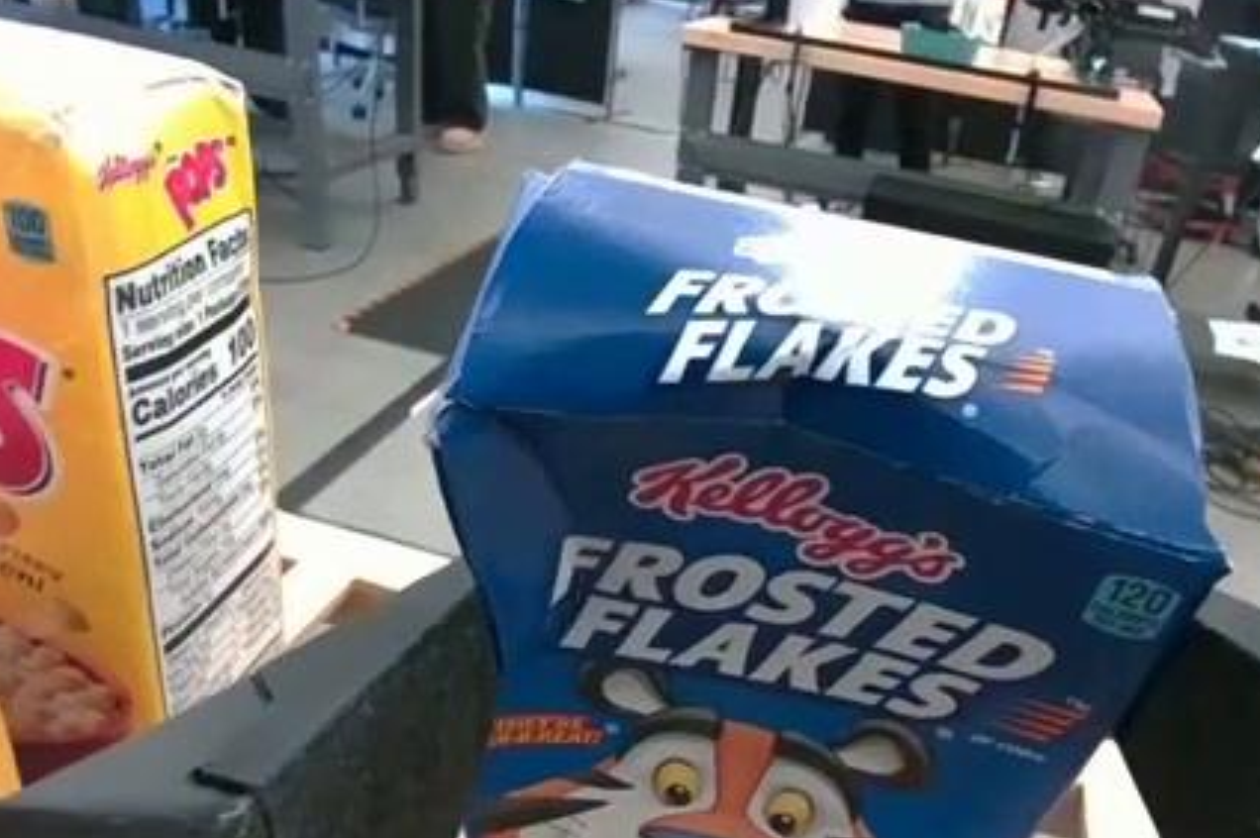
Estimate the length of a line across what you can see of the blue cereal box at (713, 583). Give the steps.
Physical span ≈ 6.4 cm
Edges: (457, 531), (1148, 671)
Span in the image = sqrt((1148 - 457)^2 + (671 - 531)^2) = 705 px
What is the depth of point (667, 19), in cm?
471.7
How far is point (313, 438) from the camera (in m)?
2.06
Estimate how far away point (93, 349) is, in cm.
13.0
